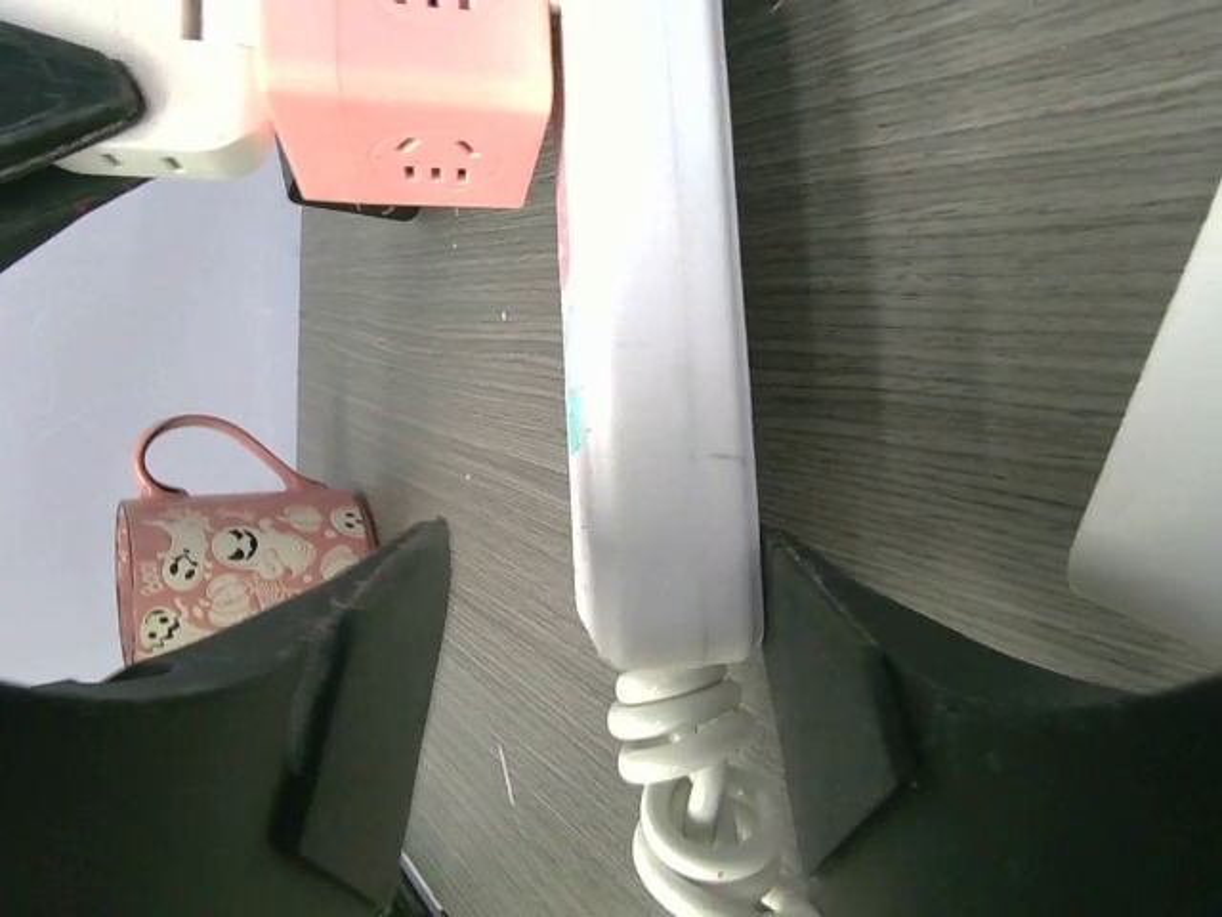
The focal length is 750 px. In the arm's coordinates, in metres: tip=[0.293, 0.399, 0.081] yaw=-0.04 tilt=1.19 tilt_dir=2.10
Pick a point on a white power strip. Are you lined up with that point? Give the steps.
White power strip: pixel (650, 344)
Going straight down, the gripper lands at: (800, 535)
Error right in the image ≈ 0.018 m, after correcting for the viewing angle (in raw pixels, the point is left of the landing spot)
Error up in the image ≈ 0.038 m
Image right, in the arm's axes = (cos(yaw), sin(yaw)) = (cos(-0.04), sin(-0.04)) = (0.999, -0.040)
Image up, in the arm's axes = (-sin(yaw), cos(yaw)) = (0.040, 0.999)
Move = error right · image right + error up · image up = 0.018 · (0.999, -0.040) + 0.038 · (0.040, 0.999) = (0.020, 0.037) m
New position = tip + move = (0.293, 0.399) + (0.020, 0.037) = (0.313, 0.436) m
Distance to move = √(0.020² + 0.037²) = 0.042 m
Lined up (within 0.02 m)? 0.042 ≥ 0.02, so no
